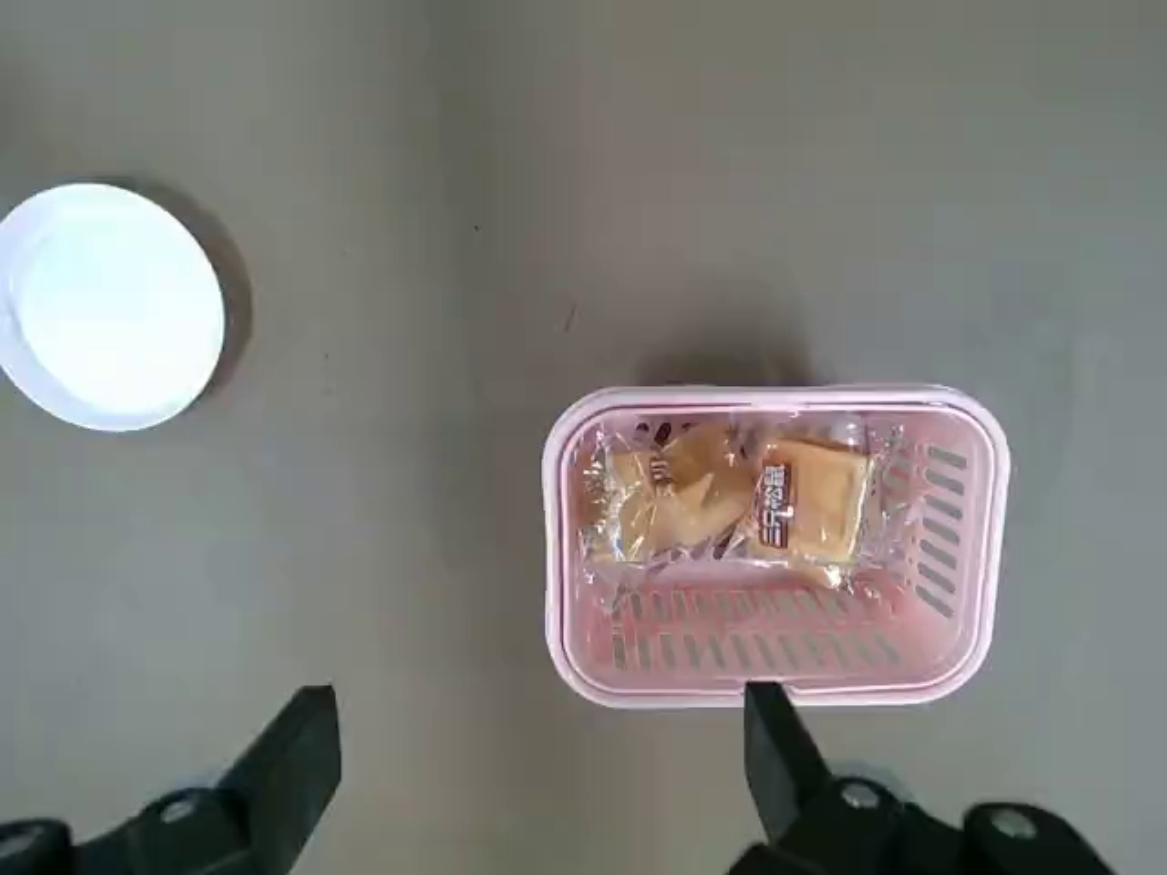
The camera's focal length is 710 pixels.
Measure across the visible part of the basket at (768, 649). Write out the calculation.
True size ~ 27.6 cm
Edges: (547, 547), (1001, 547)
Apparent size = 1001 - 547 = 454 px
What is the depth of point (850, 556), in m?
0.456
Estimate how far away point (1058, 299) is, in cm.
54.2
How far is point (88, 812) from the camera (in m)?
0.625
